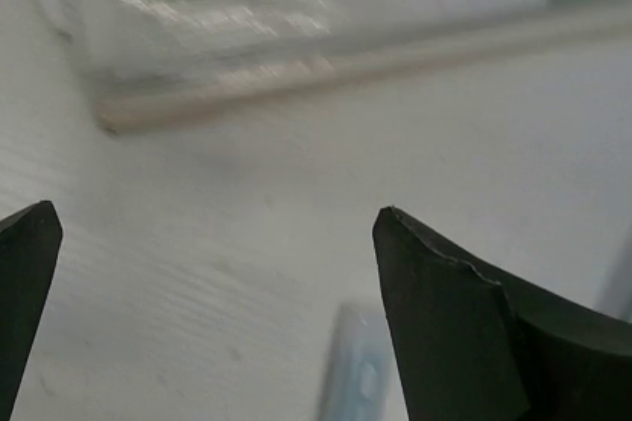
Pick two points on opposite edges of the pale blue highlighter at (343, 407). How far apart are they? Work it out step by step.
Actual span ~ 2.8 cm
Endpoints: (321, 403), (381, 415)
Apparent span = sqrt((381 - 321)**2 + (415 - 403)**2) = 61 px
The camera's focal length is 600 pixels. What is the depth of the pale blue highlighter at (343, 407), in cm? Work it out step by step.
Depth = focal length * actual span / apparent span = 600 * 2.8 / 61 = 27.5 cm
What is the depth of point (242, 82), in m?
0.219
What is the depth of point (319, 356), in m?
0.254
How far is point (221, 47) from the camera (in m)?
0.215
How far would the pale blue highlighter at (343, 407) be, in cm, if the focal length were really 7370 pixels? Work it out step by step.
Depth = focal length * actual span / apparent span = 7370 * 2.8 / 61 = 338.3 cm
